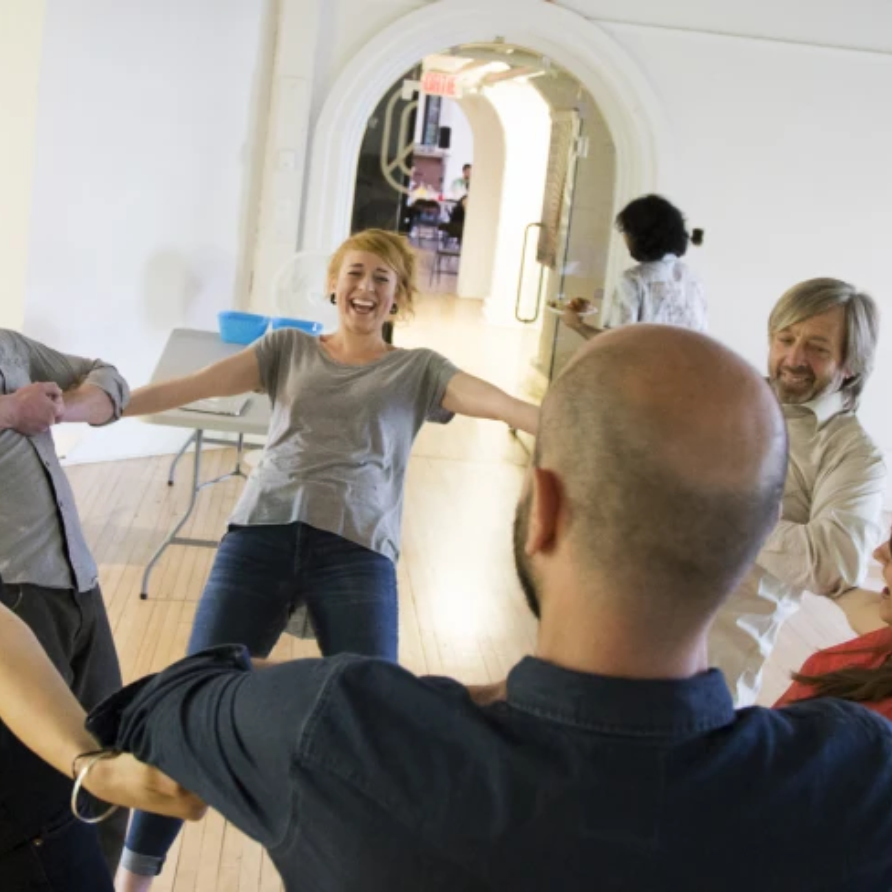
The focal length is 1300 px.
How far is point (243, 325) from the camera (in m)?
5.691
